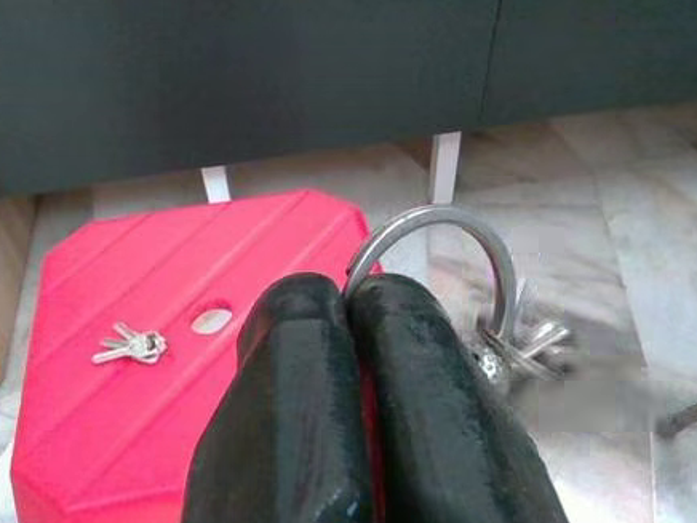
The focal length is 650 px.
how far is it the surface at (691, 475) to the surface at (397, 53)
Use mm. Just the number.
669

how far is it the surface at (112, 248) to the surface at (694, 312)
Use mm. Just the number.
891

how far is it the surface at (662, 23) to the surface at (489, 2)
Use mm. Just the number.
266

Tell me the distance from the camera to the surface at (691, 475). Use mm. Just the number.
831

